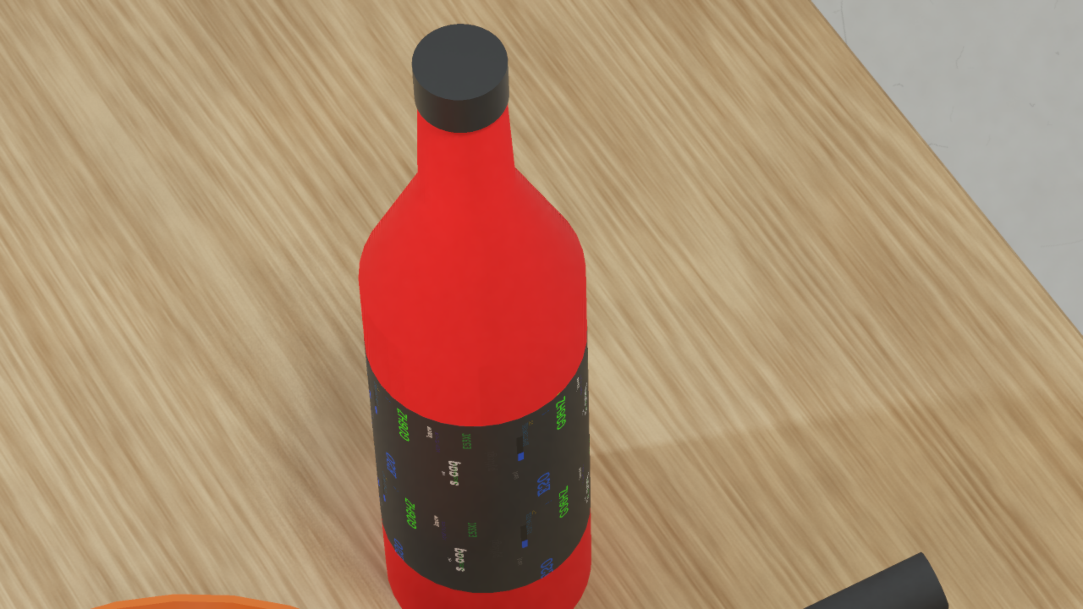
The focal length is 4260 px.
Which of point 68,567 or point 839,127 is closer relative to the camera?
point 68,567

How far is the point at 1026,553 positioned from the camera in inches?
61.89

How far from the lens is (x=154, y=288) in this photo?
1647 mm

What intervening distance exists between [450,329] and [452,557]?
137 millimetres

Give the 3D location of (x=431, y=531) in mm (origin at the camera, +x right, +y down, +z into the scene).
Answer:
(-38, 80, 1494)

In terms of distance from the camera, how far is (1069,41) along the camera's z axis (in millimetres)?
2623

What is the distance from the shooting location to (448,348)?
1.397m

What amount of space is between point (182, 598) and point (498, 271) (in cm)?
21.0

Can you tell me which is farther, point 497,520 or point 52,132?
point 52,132

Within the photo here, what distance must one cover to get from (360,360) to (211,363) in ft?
0.188

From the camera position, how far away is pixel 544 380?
4.665 ft

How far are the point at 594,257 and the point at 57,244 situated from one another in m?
0.209

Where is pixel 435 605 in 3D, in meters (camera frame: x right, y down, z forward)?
(-0.038, 0.108, 1.537)

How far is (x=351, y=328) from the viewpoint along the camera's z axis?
163.4cm

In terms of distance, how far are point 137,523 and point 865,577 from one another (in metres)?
0.271

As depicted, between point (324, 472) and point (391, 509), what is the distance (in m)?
0.095

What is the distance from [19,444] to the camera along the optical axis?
160.8cm

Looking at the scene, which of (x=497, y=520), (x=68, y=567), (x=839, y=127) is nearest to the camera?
(x=497, y=520)

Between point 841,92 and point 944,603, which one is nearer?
point 944,603

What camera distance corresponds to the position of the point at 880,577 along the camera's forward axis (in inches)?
58.48

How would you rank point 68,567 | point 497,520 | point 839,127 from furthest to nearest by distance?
point 839,127
point 68,567
point 497,520

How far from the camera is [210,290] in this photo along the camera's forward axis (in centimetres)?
164.6

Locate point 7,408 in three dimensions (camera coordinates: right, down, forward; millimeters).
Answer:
(-203, 39, 1617)
